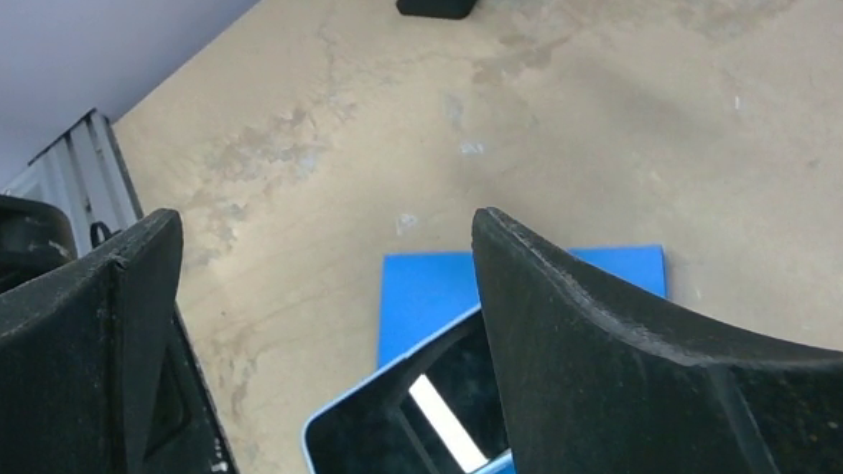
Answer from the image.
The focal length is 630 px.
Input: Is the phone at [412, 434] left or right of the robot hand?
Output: right
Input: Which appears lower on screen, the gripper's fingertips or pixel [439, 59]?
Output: the gripper's fingertips
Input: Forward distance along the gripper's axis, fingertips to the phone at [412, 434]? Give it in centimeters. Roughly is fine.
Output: 1cm
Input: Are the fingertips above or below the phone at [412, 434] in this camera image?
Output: above
